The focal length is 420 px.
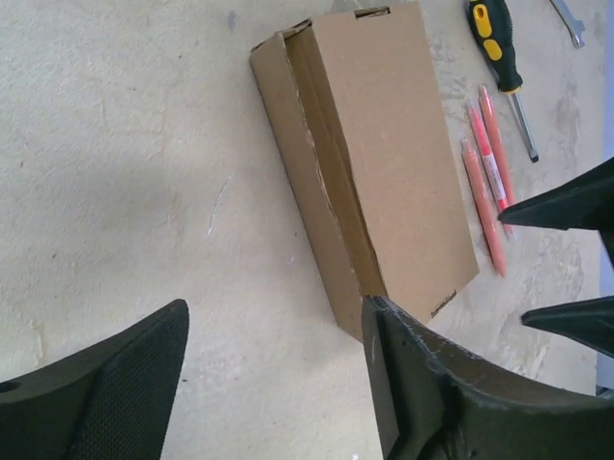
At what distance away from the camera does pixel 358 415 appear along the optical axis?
291 millimetres

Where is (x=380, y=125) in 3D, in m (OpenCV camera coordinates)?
(0.039, -0.056, 0.222)

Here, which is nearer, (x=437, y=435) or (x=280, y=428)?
(x=437, y=435)

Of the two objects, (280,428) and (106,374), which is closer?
(106,374)

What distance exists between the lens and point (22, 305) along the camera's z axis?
164 millimetres

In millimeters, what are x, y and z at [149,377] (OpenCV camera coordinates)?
(-41, 38, 106)

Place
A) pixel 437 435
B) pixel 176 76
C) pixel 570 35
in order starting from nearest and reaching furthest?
1. pixel 437 435
2. pixel 176 76
3. pixel 570 35

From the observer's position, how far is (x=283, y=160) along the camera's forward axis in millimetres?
242

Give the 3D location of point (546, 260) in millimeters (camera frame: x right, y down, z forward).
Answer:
(286, 36, 495)

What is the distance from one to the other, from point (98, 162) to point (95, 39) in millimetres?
54

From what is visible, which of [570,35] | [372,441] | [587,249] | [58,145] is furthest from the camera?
[587,249]

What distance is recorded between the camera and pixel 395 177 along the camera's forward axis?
0.760ft

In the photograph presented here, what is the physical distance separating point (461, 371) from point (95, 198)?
0.534ft

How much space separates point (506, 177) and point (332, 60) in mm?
276

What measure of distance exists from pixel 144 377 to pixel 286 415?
0.167 meters

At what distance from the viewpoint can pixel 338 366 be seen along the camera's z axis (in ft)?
0.910

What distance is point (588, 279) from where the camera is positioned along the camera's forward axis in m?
0.590

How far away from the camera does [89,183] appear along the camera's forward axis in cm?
17.9

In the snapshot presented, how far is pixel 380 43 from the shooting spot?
8.70 inches

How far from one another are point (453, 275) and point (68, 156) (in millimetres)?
227

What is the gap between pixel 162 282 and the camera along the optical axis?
0.200 meters

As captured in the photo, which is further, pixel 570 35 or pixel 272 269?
pixel 570 35

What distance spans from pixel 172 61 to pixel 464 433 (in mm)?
199
